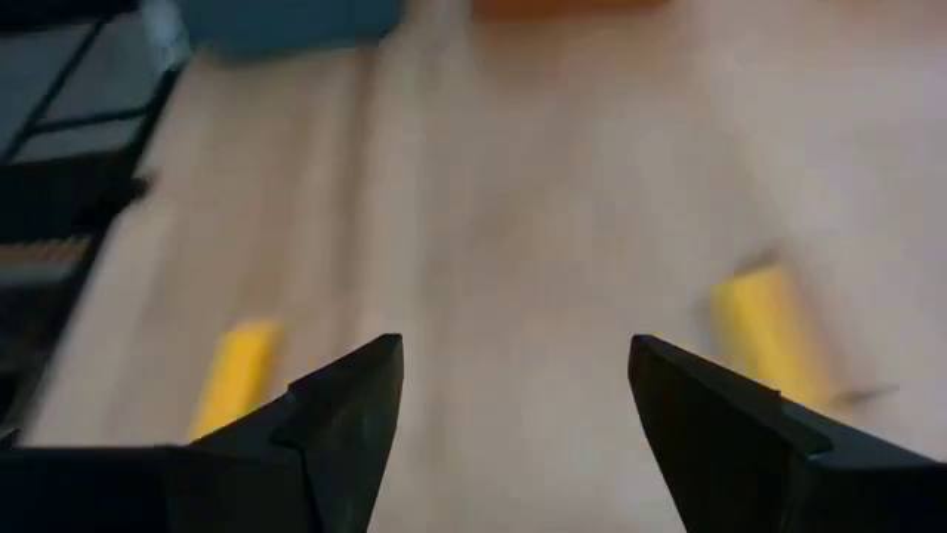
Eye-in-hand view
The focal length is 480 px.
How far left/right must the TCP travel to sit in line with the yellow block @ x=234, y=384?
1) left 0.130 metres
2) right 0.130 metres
1) left 0.130 metres
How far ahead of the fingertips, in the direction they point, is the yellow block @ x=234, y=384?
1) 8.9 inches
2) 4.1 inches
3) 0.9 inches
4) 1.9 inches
2) 4.1 inches
